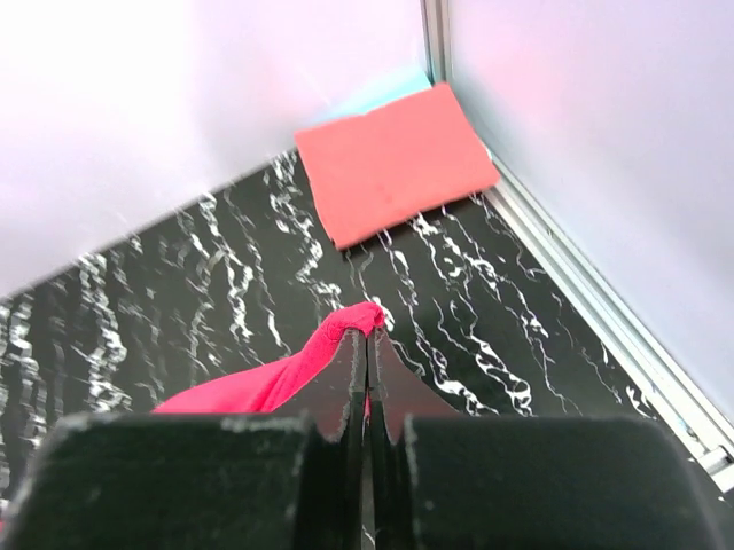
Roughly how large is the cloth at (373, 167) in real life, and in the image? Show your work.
Actual size ≈ 24.7 cm
Opposite edges: (313, 193), (471, 126)
Apparent size = sqrt((471 - 313)^2 + (193 - 126)^2) = 172 px
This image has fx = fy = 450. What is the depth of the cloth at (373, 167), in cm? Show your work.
Depth = focal length * actual size / apparent size = 450 * 24.7 / 172 = 64.6 cm
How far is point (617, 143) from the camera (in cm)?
44.0
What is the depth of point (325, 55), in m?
0.646
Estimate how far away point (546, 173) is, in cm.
59.0
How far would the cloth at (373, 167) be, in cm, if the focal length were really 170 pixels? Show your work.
Depth = focal length * actual size / apparent size = 170 * 24.7 / 172 = 24.4 cm
